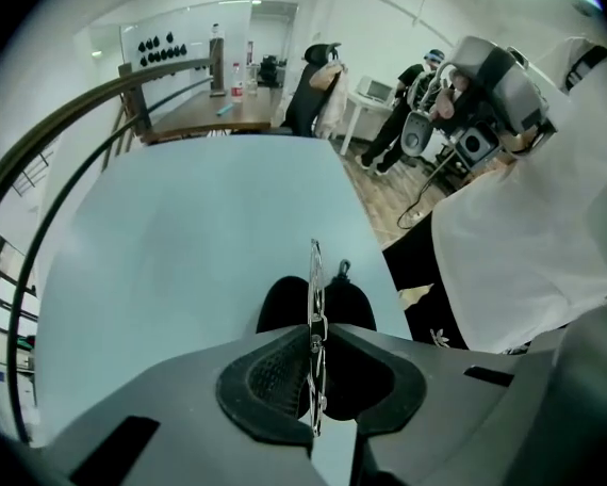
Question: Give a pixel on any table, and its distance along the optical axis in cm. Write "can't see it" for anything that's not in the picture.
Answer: (202,230), 25 centimeters

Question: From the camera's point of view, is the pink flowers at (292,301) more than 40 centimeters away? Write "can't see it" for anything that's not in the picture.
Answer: can't see it

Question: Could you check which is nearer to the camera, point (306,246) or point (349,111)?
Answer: The nearer one is point (306,246).

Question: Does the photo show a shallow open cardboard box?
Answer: no

